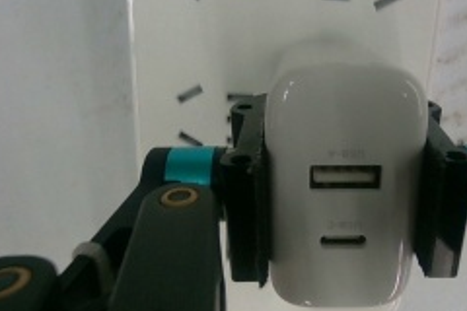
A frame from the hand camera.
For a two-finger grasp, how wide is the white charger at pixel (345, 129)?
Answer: Maybe 24 mm.
